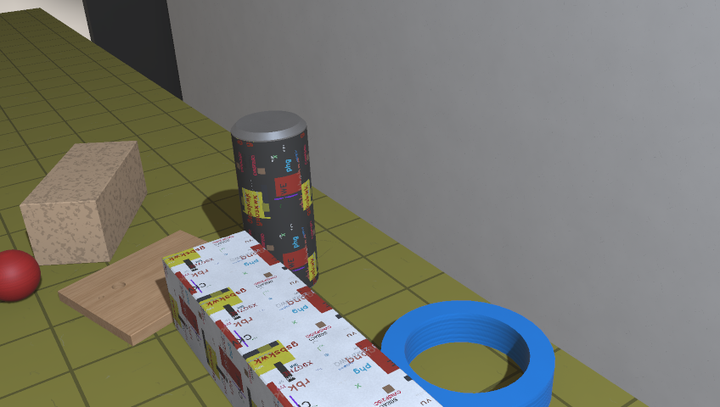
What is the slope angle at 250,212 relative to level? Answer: 90°.
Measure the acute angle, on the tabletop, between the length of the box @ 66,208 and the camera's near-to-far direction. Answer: 1°.
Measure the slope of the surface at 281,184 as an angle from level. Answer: 90°.
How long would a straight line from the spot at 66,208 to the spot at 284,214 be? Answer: 0.20 m.
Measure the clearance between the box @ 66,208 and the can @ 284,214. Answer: 0.13 m.
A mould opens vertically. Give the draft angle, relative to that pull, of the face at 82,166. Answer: 90°.
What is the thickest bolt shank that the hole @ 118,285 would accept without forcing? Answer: 0.01 m.
